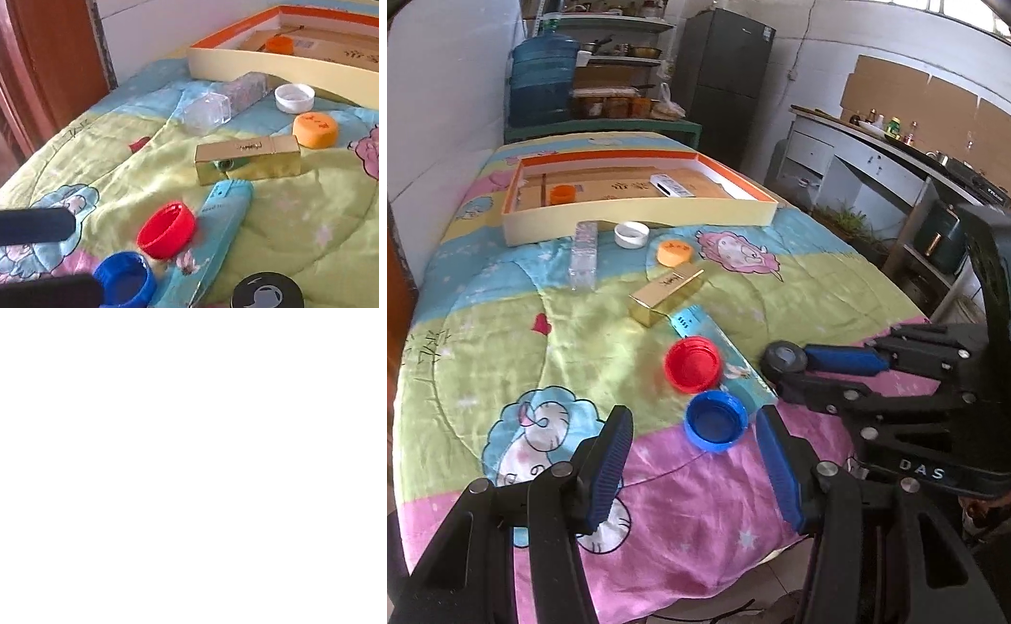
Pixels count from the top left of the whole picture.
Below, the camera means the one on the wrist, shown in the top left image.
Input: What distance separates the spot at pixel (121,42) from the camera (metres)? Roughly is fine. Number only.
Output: 0.36
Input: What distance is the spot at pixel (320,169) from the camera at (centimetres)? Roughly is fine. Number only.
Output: 18
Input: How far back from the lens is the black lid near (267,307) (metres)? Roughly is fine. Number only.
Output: 0.11
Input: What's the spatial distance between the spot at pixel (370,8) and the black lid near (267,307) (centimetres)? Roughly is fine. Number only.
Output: 69
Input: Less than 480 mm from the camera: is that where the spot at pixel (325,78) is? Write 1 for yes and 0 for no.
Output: 1
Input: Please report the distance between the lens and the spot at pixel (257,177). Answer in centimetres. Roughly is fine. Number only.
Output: 18
